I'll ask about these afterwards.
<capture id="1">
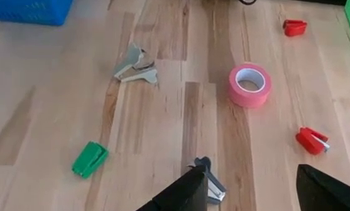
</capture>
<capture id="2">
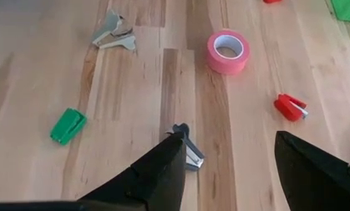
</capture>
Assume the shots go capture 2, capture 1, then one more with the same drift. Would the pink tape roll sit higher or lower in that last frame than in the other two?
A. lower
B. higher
A
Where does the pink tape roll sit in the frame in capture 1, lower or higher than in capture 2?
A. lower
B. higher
A
